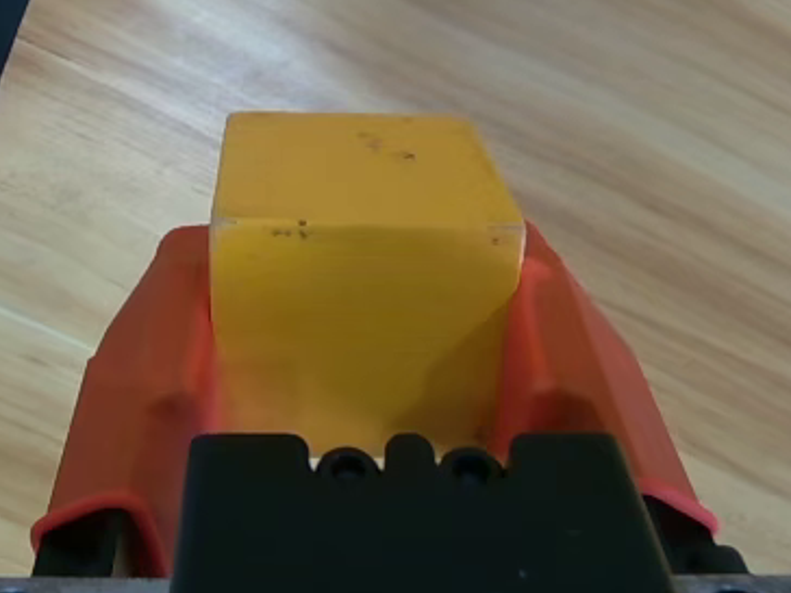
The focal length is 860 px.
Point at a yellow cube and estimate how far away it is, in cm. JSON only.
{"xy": [368, 231], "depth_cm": 11.5}
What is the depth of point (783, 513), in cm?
31.9
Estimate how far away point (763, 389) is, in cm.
30.1
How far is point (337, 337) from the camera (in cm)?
12.2
